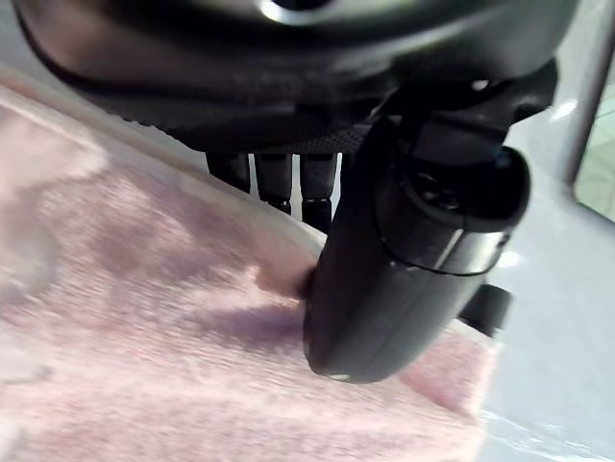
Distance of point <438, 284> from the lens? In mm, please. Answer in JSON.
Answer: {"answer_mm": 61}
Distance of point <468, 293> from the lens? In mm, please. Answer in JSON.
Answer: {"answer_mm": 65}
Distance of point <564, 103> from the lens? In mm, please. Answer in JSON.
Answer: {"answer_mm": 241}
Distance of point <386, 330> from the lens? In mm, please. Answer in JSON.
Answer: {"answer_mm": 75}
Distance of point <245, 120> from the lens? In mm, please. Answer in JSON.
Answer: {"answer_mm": 64}
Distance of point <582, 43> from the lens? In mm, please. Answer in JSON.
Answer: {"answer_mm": 250}
